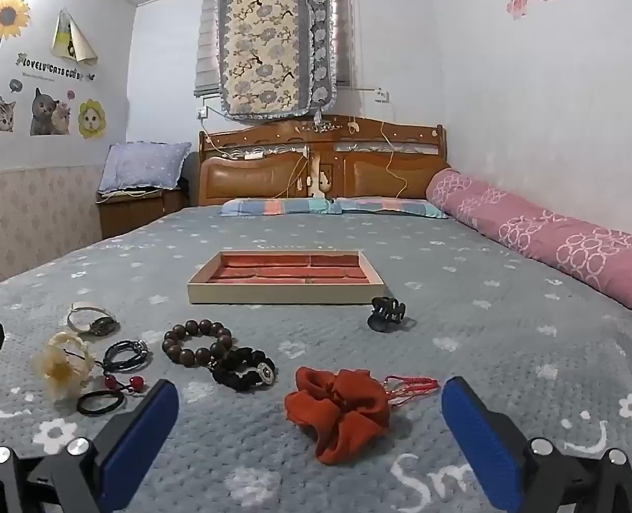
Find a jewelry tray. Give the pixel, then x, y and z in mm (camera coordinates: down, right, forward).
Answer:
(287, 294), at (61, -46, 514)

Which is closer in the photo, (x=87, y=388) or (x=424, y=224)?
(x=87, y=388)

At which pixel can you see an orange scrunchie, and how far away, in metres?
[339,412], 0.228 metres

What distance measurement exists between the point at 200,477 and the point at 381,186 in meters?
2.042

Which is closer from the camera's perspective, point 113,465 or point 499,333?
point 113,465

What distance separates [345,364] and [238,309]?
21.6 cm

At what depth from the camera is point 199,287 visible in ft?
1.691

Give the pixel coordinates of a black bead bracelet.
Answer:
[246, 368]

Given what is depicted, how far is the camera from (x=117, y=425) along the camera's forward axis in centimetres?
6.9

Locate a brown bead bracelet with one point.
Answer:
[199,342]

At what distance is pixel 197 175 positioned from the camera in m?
2.211

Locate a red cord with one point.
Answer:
(411, 389)

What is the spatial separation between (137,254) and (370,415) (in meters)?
0.864

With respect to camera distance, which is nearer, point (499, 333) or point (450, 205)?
point (499, 333)

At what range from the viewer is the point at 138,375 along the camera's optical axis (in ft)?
0.980

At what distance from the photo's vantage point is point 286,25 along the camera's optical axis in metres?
1.926

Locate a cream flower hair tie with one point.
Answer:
(61,368)

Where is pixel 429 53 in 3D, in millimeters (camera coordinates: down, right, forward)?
(-1563, 859, 1968)

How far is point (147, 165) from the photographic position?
1.948 metres

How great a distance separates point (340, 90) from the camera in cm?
209.8

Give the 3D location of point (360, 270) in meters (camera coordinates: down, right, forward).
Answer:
(0.029, 0.097, 0.694)

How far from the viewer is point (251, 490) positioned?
0.176 m

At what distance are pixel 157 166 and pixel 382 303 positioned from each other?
6.715 feet
